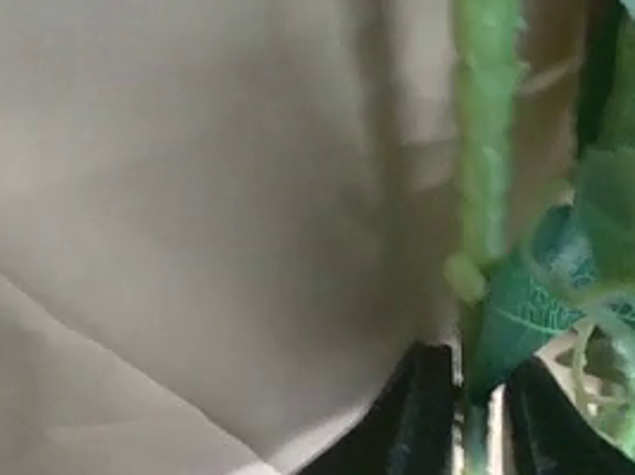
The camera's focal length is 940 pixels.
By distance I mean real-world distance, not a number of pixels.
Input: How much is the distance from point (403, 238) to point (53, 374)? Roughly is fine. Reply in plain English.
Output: Measured point to point, point (403, 238) and point (53, 374) are 47 millimetres apart.
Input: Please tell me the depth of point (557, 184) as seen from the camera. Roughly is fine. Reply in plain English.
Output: From the lens, point (557, 184) is about 139 millimetres away.
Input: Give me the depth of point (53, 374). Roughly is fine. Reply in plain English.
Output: The photo places point (53, 374) at a depth of 101 millimetres.
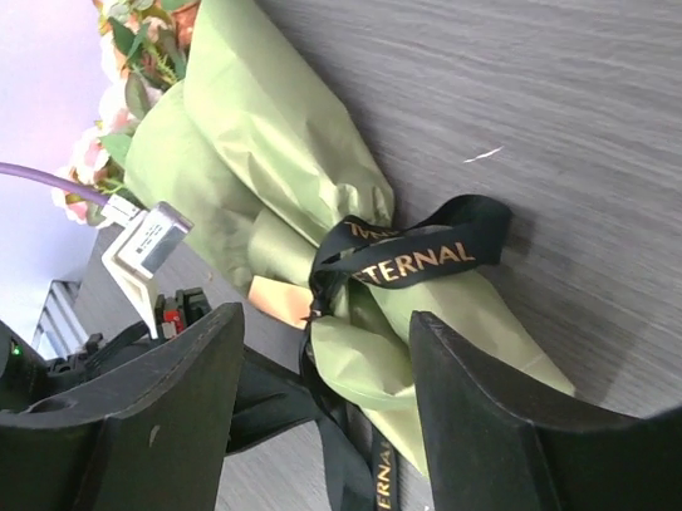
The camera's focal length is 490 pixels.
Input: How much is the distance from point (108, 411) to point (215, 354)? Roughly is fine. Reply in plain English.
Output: Measured point to point, point (108, 411) and point (215, 354) are 45 millimetres apart.
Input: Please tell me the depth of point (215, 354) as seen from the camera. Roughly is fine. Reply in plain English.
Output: From the lens, point (215, 354) is about 114 millimetres away.
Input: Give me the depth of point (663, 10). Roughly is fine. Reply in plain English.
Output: The photo places point (663, 10) at a depth of 242 millimetres.
